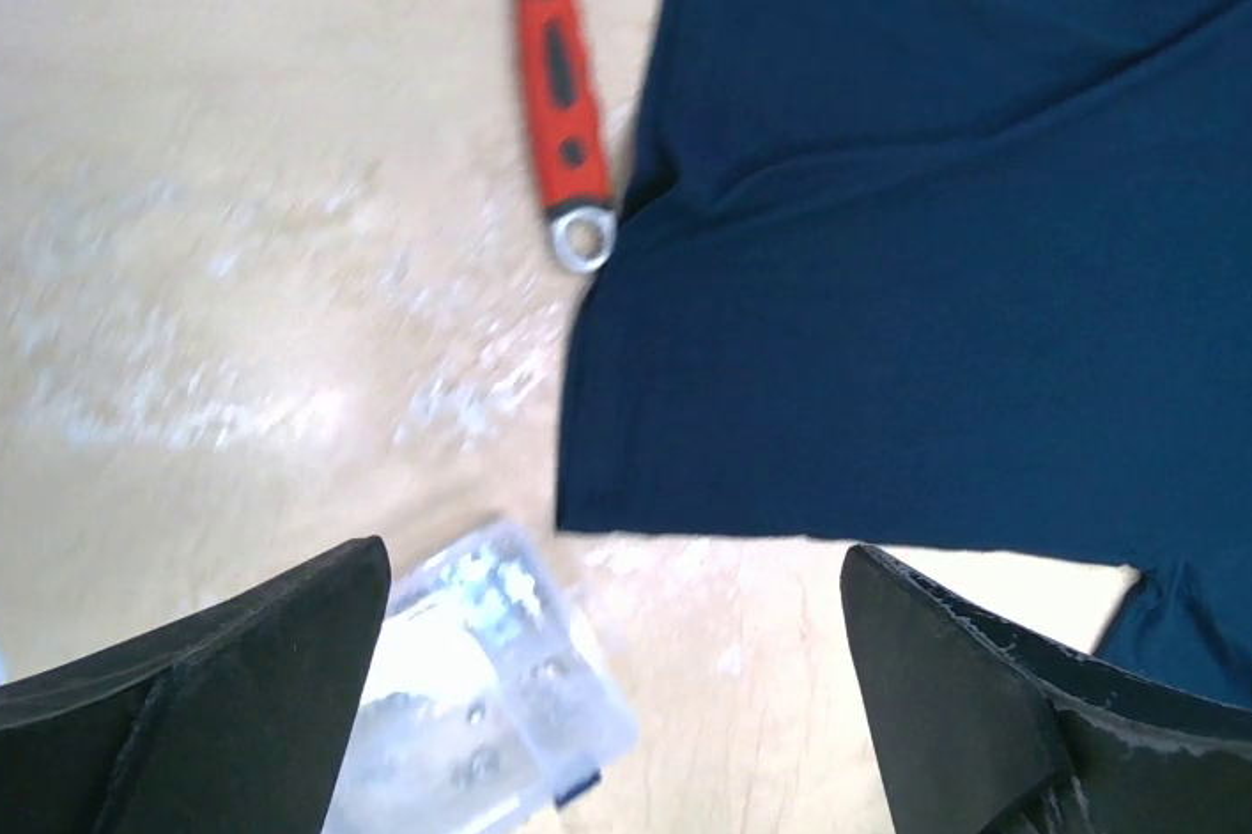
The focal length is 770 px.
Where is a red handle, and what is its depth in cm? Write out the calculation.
Location: (555, 57)
Opposite edges: (527, 110), (595, 100)
Size in pixels = √((595 - 527)² + (110 - 100)²) = 69 px
Real size ≈ 3.3 cm
Depth = focal length × real size / size in pixels = 770 × 3.3 / 69 = 36.8 cm
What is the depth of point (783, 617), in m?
0.45
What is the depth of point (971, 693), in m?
0.09
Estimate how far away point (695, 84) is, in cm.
39.3
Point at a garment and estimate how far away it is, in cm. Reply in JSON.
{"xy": [981, 317], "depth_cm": 46.0}
